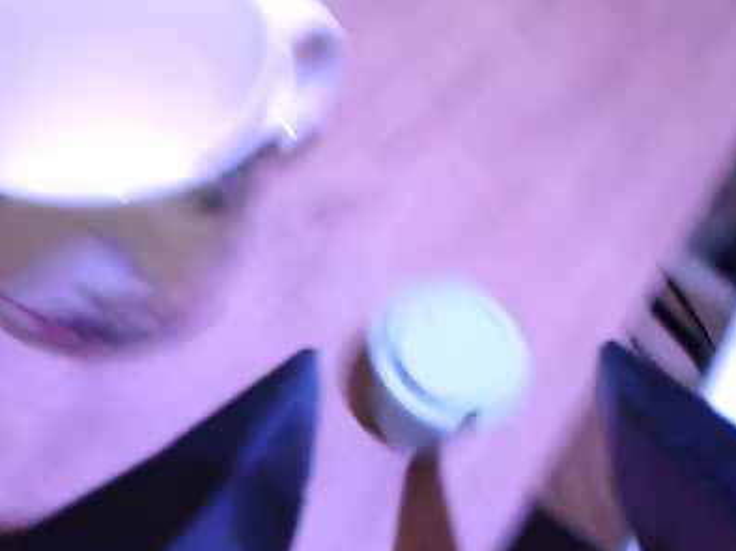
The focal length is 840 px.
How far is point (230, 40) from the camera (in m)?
0.206
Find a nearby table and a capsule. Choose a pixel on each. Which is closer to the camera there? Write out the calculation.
Nearby table: at (566, 64), depth ~ 32.7 cm
Capsule: at (443, 359), depth ~ 19.1 cm
Depths: 19.1 < 32.7
Closer: capsule
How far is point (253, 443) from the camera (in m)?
0.097
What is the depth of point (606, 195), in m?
0.289
